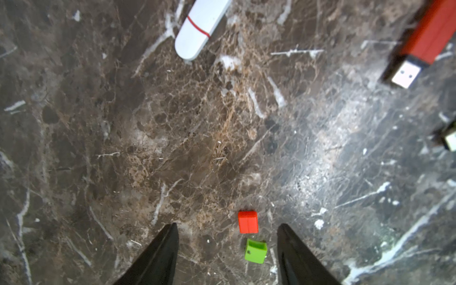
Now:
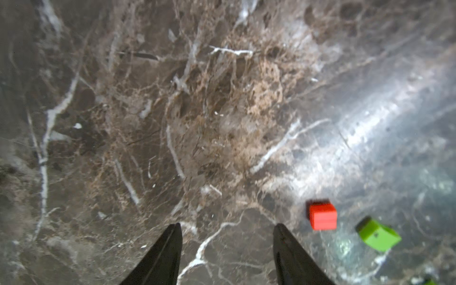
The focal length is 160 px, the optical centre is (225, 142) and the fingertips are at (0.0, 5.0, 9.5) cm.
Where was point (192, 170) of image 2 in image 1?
[116, 232]
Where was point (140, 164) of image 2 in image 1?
[82, 236]
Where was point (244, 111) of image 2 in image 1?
[130, 186]
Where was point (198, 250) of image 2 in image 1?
out of view
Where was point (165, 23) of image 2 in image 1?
[67, 149]
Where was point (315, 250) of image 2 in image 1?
[225, 273]
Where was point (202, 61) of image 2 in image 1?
[94, 163]
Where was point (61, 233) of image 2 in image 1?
out of view
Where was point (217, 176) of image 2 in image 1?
[132, 232]
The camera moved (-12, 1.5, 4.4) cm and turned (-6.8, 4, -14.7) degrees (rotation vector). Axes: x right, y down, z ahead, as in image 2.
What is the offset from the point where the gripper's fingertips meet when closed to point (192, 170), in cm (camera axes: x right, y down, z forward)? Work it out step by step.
Same point in image 1: (116, 232)
Lens distortion: small
With the camera's turn undone = (116, 232) rotated by (6.8, -4, 14.7) degrees = (87, 181)
Shift in x = 87 - 192 = -105 px
Pixels from centre = 87 - 225 = -138 px
Depth = (focal length × move right - pixels from centre × move ahead) / shift = (160 × (-12) - (-138) × 4.4) / (-105) = (-1920 - (-607.2)) / (-105) = -1312.8 / (-105) = 12.5 cm
Right of the camera ≈ -2.6 cm
Down from the camera ≈ 2.0 cm
Offset = (right, down, depth) - fingertips = (-2.6, 2.0, 12.5) - (0.0, 5.0, 9.5) = (-2.6, -3.0, 3.0) cm
Between the fingers? no
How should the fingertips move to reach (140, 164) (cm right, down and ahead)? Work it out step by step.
Same point in image 1: (82, 236)
Lens distortion: small
With the camera's turn undone = (82, 236) rotated by (6.8, -4, 14.7) degrees = (51, 177)
Shift in x = 51 - 140 = -89 px
Pixels from centre = 51 - 225 = -174 px
Depth = (focal length × move right - pixels from centre × move ahead) / shift = (160 × (-12) - (-174) × 4.4) / (-89) = (-1920 - (-765.6)) / (-89) = -1154.4 / (-89) = 13.0 cm
Right of the camera = (x - centre x) × depth / focal length = (140 - 225) × 13.0 / 160 = -6.9 cm
Down from the camera = (y - centre y) × depth / focal length = (164 - 142) × 13.0 / 160 = 1.8 cm
Offset = (right, down, depth) - fingertips = (-6.9, 1.8, 13.0) - (0.0, 5.0, 9.5) = (-6.9, -3.2, 3.5) cm
Between the fingers? no
